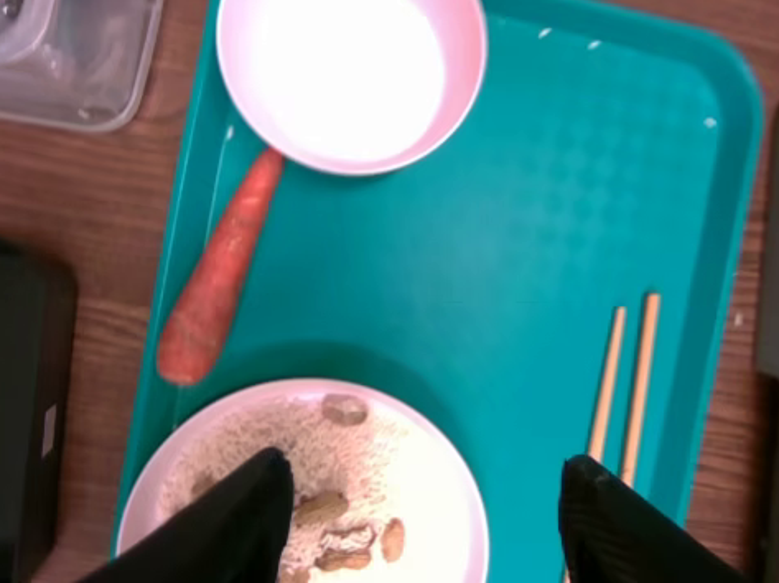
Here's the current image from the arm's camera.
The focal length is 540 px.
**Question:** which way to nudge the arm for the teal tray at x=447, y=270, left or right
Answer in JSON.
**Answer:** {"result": "right"}

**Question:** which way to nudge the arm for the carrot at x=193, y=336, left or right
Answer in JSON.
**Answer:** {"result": "left"}

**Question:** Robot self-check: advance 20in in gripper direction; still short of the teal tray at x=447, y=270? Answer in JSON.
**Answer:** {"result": false}

